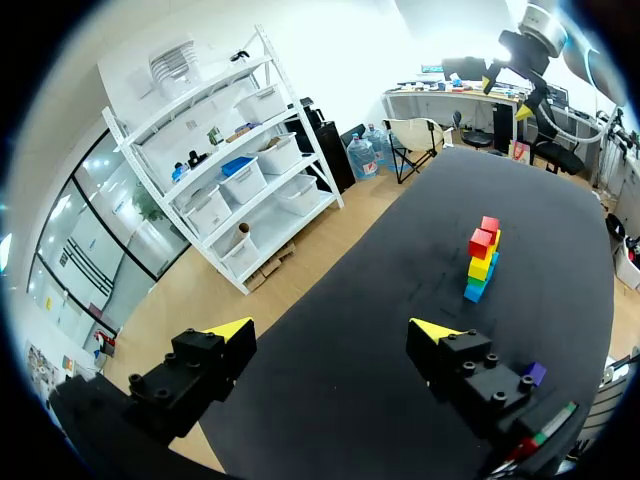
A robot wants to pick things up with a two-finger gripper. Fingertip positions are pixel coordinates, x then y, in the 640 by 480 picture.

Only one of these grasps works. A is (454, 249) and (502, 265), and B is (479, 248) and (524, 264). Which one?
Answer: A

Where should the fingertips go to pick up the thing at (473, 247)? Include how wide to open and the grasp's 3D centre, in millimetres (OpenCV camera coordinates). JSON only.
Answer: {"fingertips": [[469, 237], [498, 250]], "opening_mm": 57, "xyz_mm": [242, -1, 267]}

